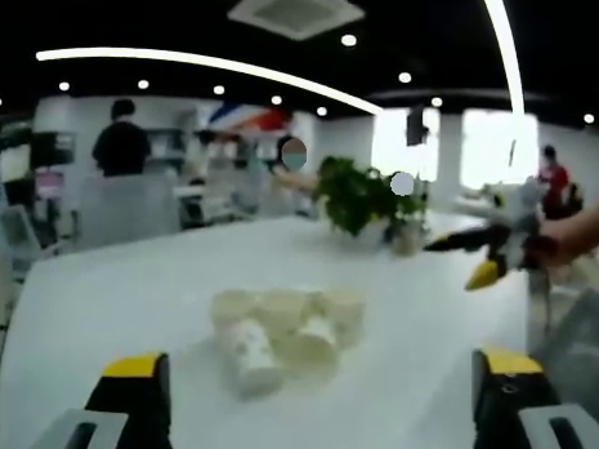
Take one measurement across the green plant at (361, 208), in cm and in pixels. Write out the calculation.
True span ≈ 22.0 cm
Endpoints: (348, 233), (380, 174)
Span in the image = √((380 - 348)² + (233 - 174)²) = 67 px
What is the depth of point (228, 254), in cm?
82.1
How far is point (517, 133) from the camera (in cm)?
372.2
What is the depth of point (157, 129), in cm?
401.5
